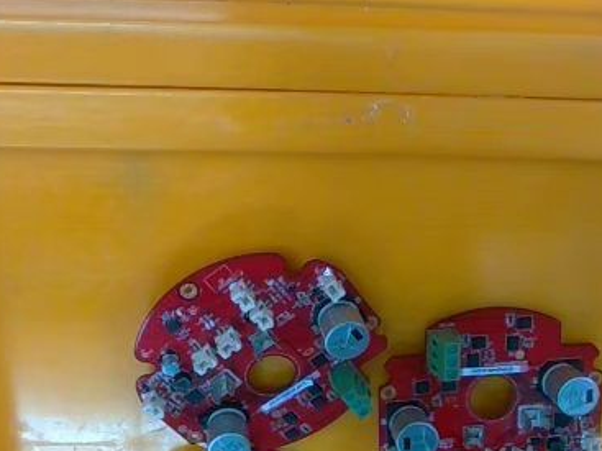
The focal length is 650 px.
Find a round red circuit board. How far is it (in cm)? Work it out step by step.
Position in the image: (207, 341)
Opposite edges: (135, 351), (381, 351)
Size in the image = 381 − 135 = 246 px
Real size ≈ 9.3 cm
Depth = focal length × real size / size in the image = 650 × 9.3 / 246 = 24.6 cm
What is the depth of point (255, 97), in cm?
15.4
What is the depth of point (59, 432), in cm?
26.2
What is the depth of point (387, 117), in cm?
15.8
